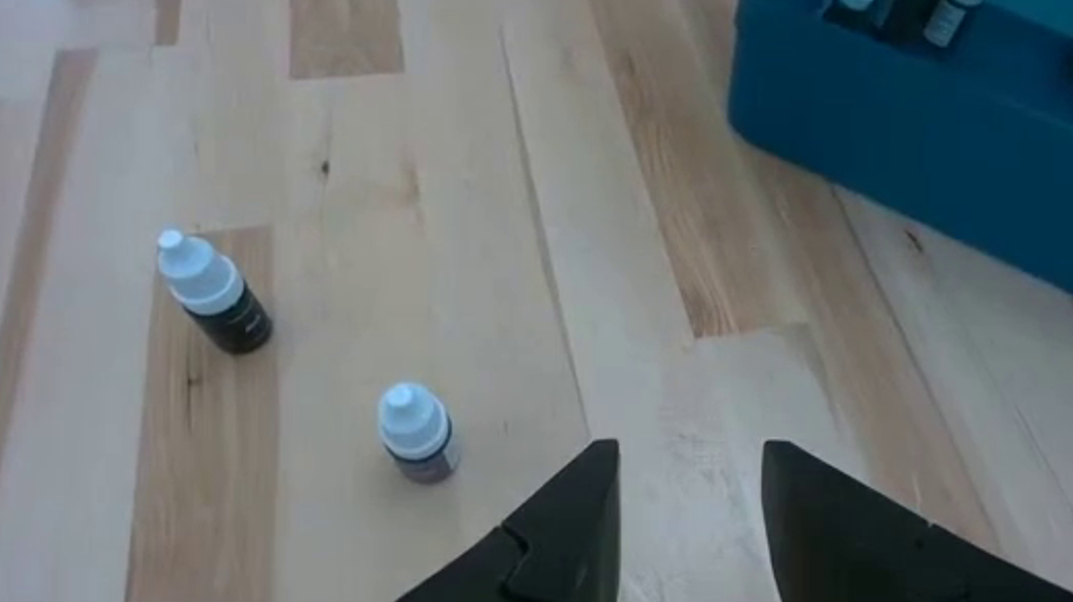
lens-to-small bottle at pixel column 415, row 436 distance: 173 millimeters
the white cap at pixel column 205, row 281_width: 16 millimeters
